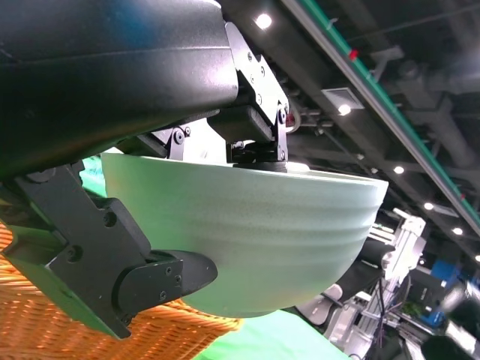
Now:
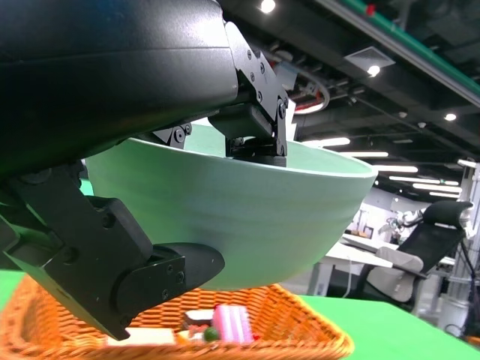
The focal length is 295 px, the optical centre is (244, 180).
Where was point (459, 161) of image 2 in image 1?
[394, 210]
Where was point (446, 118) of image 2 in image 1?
[395, 170]
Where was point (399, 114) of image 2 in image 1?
[357, 155]
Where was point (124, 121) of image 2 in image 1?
on the gripper
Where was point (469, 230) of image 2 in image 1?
[388, 272]
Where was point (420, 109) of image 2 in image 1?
[375, 155]
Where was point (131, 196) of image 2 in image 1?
hidden
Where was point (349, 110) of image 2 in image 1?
[315, 140]
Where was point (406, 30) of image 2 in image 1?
[378, 82]
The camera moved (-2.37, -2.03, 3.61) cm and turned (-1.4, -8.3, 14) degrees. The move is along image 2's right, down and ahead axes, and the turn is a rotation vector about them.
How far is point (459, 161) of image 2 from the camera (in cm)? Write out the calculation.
Match in image 1: (394, 210)
Lens distortion: small
Without the rotation = (394, 210) rotated by (1.4, 8.3, -14) degrees = (454, 159)
Shift in x = 454 - 459 = -5 px, too small to triangulate
Depth ≈ 237.9 cm
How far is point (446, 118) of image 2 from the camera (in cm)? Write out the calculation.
Match in image 1: (395, 170)
Lens distortion: small
Without the rotation = (395, 170) rotated by (1.4, 8.3, -14) degrees = (445, 116)
Shift in y = 116 - 118 = -2 px, too small to triangulate
Depth ≈ 441.0 cm
